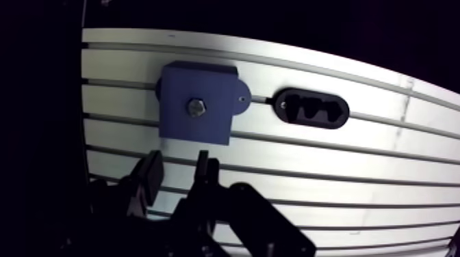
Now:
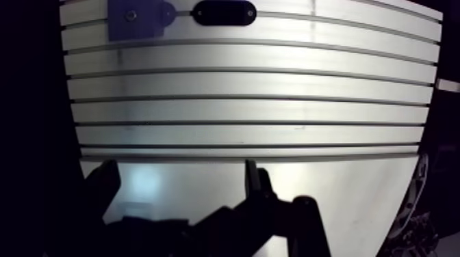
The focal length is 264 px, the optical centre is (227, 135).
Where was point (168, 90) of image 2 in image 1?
hidden
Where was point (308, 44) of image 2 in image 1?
[387, 151]
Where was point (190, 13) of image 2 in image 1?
[267, 100]
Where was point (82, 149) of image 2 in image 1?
hidden
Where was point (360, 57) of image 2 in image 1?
[430, 165]
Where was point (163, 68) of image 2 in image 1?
[220, 163]
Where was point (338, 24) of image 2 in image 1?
[421, 132]
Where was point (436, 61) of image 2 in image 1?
out of view
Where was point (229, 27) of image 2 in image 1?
[312, 127]
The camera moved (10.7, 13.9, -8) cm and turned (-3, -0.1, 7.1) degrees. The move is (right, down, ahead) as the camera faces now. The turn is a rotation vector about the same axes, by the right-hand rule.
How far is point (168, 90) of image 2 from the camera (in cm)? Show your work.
Match in image 1: hidden, so can't triangulate
Depth by eye ≈ 46.1 cm
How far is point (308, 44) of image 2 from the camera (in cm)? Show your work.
Match in image 1: (387, 151)
Lens distortion: too large to triangulate
Depth by eye ≈ 43.8 cm
